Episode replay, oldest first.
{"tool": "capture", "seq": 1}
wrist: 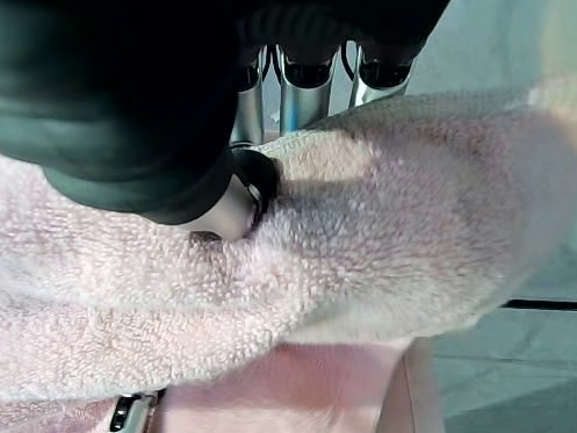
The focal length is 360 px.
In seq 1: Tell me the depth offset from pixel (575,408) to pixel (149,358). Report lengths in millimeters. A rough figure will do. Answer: -279mm
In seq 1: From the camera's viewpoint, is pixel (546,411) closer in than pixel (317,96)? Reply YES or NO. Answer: NO
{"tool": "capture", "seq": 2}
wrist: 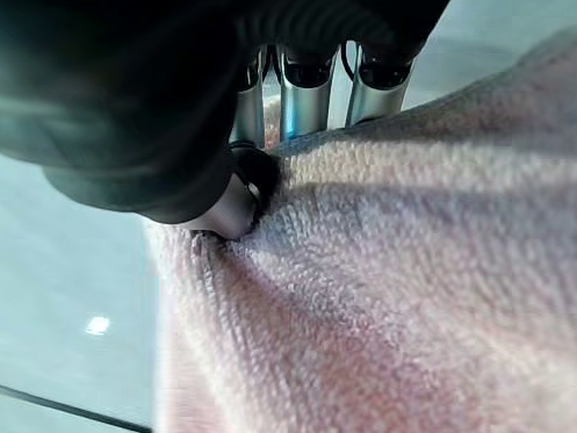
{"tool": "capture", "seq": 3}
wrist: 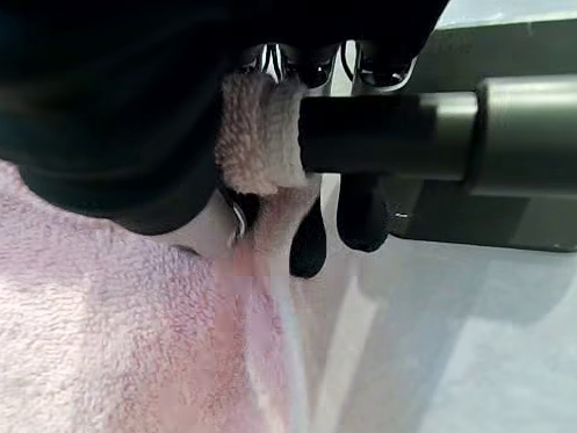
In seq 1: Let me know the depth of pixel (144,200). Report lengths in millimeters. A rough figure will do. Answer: 70mm
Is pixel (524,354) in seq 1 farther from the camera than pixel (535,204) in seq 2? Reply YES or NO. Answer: YES
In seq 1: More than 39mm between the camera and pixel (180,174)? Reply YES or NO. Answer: YES
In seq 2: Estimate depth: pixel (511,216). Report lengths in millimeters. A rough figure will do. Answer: 117mm
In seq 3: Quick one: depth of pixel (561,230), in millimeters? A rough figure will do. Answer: 161mm
